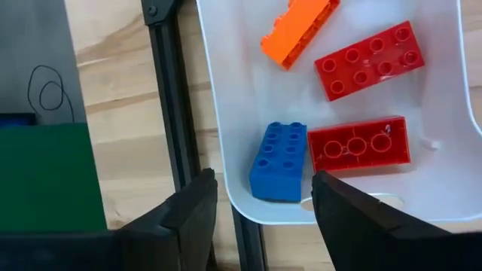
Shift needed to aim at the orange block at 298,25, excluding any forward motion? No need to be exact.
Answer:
3 centimetres to the right; 7 centimetres up
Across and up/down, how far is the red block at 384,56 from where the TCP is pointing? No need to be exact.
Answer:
9 centimetres to the right; 5 centimetres up
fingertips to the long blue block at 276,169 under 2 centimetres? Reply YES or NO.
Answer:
NO
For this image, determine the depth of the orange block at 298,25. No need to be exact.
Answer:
~17 centimetres
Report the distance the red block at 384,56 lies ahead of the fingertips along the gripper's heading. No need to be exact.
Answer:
~8 centimetres
